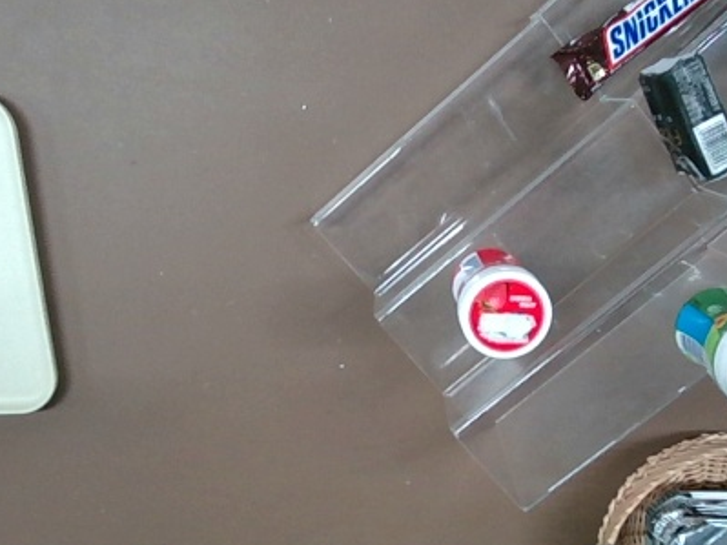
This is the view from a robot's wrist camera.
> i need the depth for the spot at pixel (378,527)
I'd say 63.7 centimetres.
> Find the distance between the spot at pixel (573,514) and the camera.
That's 63.2 centimetres.
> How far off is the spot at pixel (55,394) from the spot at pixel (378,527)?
My estimate is 29.6 centimetres.
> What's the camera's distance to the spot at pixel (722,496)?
56.4 centimetres or so.
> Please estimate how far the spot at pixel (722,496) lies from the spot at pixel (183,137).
Straight line: 51.6 centimetres.
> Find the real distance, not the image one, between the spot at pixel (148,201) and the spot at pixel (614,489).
The distance is about 46.7 centimetres.
